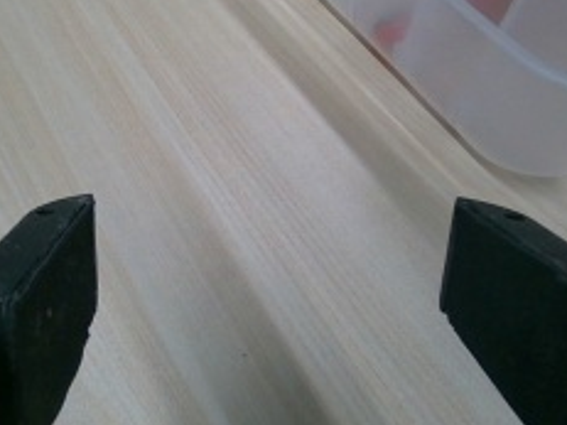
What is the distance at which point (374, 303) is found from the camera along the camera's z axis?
152mm

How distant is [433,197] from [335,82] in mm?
53

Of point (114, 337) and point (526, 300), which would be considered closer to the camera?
point (526, 300)

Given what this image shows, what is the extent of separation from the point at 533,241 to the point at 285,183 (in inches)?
3.68

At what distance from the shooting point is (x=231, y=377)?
5.60 inches

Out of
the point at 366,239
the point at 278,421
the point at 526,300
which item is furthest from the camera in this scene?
the point at 366,239

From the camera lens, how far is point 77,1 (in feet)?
0.683

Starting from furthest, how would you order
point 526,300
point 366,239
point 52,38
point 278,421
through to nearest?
point 52,38 → point 366,239 → point 278,421 → point 526,300

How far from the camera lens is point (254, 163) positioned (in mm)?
172

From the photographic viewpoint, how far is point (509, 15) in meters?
0.130

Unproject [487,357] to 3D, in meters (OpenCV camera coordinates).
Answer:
(0.033, 0.023, 0.092)

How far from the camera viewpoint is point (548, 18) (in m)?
0.142

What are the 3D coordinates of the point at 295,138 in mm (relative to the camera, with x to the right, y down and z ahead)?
(4, -24, 176)

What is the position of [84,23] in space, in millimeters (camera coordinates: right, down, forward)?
(-79, -76, 202)

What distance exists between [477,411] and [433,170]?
0.069 m

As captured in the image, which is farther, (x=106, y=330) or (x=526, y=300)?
(x=106, y=330)

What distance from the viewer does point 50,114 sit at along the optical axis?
18.2 cm

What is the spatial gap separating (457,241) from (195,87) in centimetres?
11.8

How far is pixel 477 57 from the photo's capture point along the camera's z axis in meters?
0.139

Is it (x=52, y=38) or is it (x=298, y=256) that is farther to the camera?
(x=52, y=38)

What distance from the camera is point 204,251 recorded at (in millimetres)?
158

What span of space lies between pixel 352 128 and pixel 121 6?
10.7 centimetres
